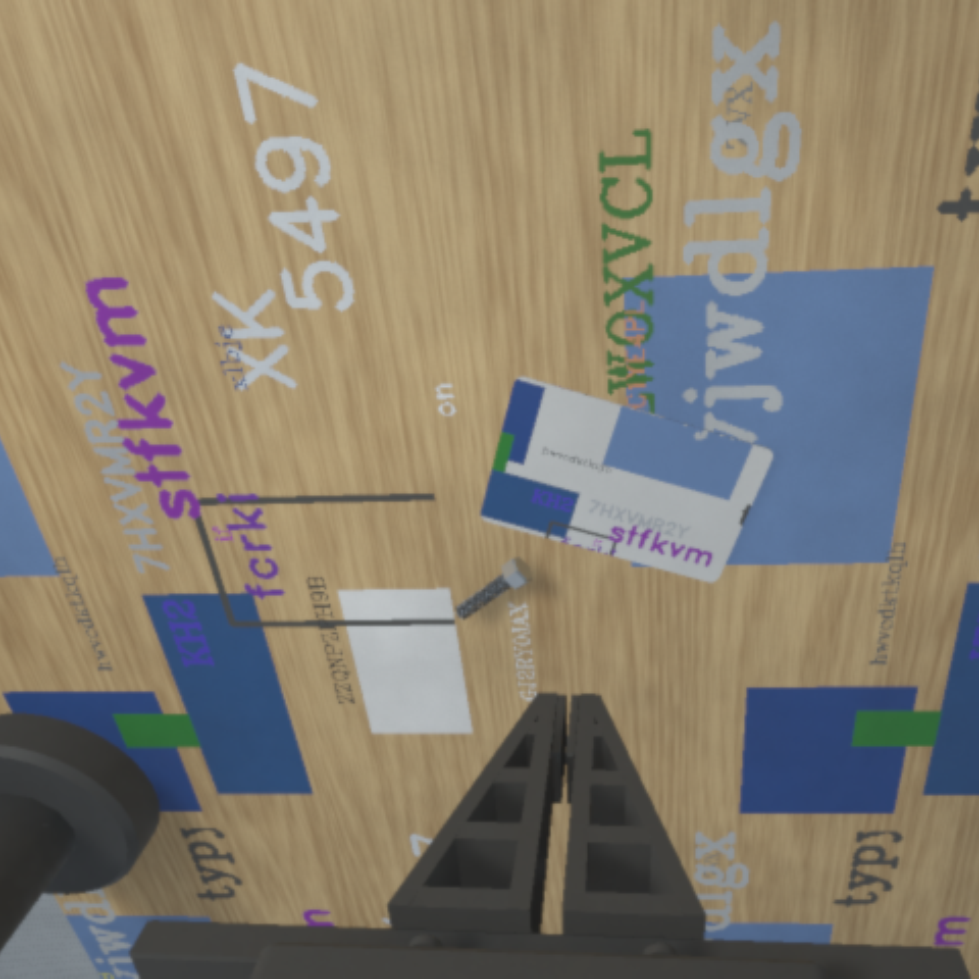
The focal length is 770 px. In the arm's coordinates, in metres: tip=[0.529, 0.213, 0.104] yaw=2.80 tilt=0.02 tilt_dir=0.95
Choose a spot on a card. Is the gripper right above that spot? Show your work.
Card: at (621, 480)
Where the gripper would land: (590, 498)
Error right in the picture ≈ 0.010 m
Error up in the picture ≈ 0.008 m
Picture right, in the arm's axes = (cos(yaw), sin(yaw)) = (cos(2.80), sin(2.80)) = (-0.942, 0.335)
Picture up, in the arm's axes = (-sin(yaw), cos(yaw)) = (-0.335, -0.942)
Move = error right × picture right + error up × picture up = 0.010 × (-0.942, 0.335) + 0.008 × (-0.335, -0.942) = (-0.012, -0.004) m
Goal = tip + move = (0.529, 0.213) + (-0.012, -0.004) = (0.517, 0.209) m
Length of the move = √((-0.012)² + (-0.004)²) = 0.013 m
Lined up (within 0.02 m)? 0.013 < 0.02, so yes
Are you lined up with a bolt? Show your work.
Bolt: at (508, 580)
Where the gripper would land: (590, 498)
Error right in the picture ≈ -0.028 m
Error up in the picture ≈ -0.027 m
Picture right, in the arm's axes = (cos(yaw), sin(yaw)) = (cos(2.80), sin(2.80)) = (-0.942, 0.335)
Picture up, in the arm's axes = (-sin(yaw), cos(yaw)) = (-0.335, -0.942)
Move = error right × picture right + error up × picture up = -0.028 × (-0.942, 0.335) + (-0.027) × (-0.335, -0.942) = (0.035, 0.016) m
Goal = tip + move = (0.529, 0.213) + (0.035, 0.016) = (0.564, 0.229) m
Length of the move = √(0.035² + 0.016²) = 0.038 m
Lined up (within 0.02 m)? 0.038 ≥ 0.02, so no
